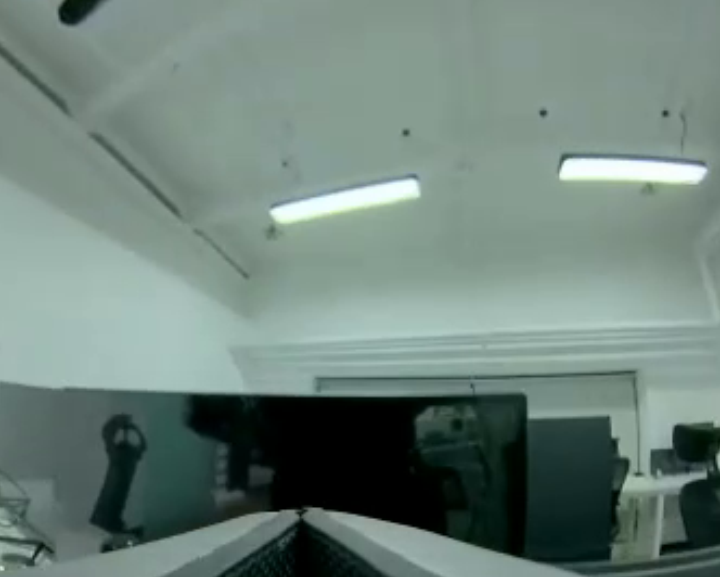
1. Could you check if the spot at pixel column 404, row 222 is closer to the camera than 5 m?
Yes
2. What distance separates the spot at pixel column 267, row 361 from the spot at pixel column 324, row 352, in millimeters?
821
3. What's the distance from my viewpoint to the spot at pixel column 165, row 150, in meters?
2.634
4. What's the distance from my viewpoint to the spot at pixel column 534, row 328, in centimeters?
283.6
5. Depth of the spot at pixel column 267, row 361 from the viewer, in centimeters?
373.3
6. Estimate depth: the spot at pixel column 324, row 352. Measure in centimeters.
339.6
